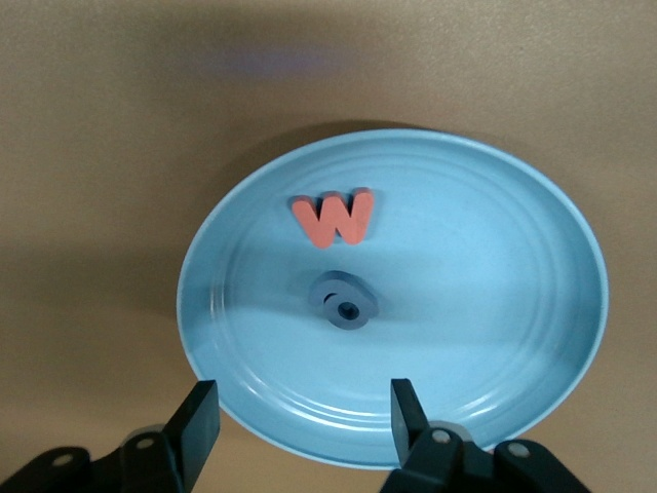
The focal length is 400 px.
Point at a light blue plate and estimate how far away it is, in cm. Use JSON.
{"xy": [513, 308], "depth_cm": 20.0}
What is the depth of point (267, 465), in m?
0.28
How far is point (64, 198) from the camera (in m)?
0.19
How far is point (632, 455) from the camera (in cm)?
25.3
